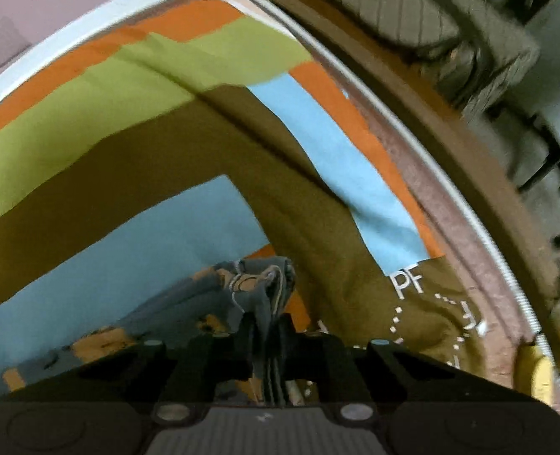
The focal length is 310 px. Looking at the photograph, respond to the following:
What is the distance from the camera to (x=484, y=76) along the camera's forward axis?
0.961ft

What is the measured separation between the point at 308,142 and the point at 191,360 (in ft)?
0.579

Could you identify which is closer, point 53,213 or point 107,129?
point 53,213

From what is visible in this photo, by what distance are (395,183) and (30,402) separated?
24.8cm

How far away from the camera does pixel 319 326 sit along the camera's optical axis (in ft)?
0.673

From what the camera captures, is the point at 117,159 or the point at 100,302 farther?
the point at 117,159

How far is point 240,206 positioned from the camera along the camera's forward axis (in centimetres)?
20.5

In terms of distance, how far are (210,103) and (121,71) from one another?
83 millimetres

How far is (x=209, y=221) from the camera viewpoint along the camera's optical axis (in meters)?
0.197

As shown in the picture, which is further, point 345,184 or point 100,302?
point 345,184

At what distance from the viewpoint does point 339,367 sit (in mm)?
76

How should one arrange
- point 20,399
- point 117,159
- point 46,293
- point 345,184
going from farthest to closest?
point 345,184 > point 117,159 > point 46,293 > point 20,399

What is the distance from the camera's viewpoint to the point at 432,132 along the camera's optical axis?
0.287m

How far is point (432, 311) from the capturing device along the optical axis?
0.228 m

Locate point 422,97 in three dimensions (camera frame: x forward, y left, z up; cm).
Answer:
(29.1, -15.4, 14.1)

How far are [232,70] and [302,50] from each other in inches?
2.58

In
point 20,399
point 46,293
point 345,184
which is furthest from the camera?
point 345,184

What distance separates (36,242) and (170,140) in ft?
0.395

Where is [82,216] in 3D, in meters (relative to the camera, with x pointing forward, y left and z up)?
(0.180, 0.133, 0.009)

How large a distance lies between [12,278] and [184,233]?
5.24 inches

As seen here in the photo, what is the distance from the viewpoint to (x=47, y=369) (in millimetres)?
143

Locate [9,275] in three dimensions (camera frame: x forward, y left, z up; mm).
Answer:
(154, 188, -31)

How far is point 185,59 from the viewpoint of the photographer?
8.35 inches
